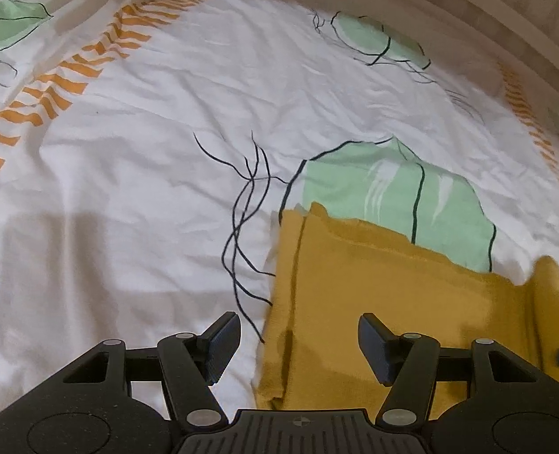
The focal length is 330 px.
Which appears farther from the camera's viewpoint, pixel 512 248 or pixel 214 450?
pixel 512 248

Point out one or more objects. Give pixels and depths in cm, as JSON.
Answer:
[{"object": "wooden bed rail", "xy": [482, 6], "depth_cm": 69.2}, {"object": "mustard yellow knit garment", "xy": [393, 298], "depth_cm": 25.4}, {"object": "bed sheet", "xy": [126, 196], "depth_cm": 24.6}]

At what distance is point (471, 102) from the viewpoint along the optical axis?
0.554m

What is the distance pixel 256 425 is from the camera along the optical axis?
5.7 cm

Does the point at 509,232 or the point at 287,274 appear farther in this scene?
the point at 509,232

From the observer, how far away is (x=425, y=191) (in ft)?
1.093

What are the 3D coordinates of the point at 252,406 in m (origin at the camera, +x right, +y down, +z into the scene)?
(-0.018, 0.108, 0.180)

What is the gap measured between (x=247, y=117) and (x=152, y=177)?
13.6cm

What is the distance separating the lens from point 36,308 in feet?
0.567

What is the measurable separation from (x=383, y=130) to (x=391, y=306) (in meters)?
0.247

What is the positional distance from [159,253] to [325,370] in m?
0.141

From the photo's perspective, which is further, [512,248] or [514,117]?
[514,117]

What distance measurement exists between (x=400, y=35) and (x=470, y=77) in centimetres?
20.0

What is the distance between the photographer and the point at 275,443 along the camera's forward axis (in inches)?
2.05

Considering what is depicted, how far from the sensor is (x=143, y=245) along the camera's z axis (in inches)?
8.92

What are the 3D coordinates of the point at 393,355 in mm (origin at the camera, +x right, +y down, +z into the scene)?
(38, 43, 100)

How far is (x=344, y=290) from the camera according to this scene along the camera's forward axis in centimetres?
24.7

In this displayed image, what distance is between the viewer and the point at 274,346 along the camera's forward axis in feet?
0.676
